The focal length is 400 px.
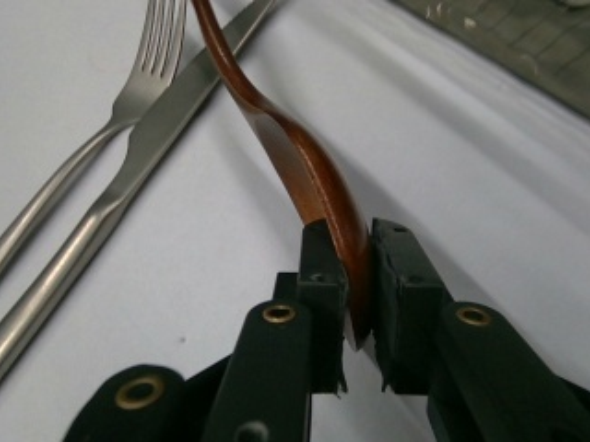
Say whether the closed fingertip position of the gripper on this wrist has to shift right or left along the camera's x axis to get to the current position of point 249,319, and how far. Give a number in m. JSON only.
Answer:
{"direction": "left", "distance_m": 0.022}

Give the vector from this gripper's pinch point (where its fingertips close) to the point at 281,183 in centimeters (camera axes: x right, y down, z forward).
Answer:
(-1.8, -1.9, 2.5)

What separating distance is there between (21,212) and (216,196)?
3.11 inches

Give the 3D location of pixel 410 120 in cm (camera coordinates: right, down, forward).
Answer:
(4.0, -3.5, 13.7)

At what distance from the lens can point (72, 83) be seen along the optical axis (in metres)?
0.19

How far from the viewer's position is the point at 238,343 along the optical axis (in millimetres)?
63

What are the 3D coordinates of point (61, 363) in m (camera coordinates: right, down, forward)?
(-0.073, 0.045, 0.128)

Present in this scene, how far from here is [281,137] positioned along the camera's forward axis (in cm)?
10.4

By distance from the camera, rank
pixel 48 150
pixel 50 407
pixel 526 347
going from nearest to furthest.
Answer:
pixel 526 347
pixel 50 407
pixel 48 150

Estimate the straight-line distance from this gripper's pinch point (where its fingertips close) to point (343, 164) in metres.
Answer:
0.03

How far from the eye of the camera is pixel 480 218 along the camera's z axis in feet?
0.39

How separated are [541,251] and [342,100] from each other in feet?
0.27

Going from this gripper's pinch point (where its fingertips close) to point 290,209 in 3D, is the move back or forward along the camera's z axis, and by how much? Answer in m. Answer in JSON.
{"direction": "forward", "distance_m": 0.020}

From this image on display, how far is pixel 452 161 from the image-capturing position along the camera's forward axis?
128mm

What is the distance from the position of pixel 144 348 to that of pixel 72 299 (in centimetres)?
3.5

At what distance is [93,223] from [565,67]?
0.542 feet

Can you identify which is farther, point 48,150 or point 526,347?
point 48,150

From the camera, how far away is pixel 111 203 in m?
0.15

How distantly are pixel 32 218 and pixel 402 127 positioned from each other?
0.14 meters

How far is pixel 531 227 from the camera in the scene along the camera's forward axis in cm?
11.5

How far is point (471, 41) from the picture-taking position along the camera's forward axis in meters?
0.14

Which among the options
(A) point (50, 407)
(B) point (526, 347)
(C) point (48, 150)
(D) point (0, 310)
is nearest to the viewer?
(B) point (526, 347)

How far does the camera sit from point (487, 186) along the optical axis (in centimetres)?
12.2

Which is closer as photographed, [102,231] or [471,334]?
[471,334]

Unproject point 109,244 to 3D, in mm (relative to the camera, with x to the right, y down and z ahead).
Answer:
(-65, 8, 144)

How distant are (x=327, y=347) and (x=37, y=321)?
0.368ft

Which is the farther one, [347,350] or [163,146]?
[163,146]
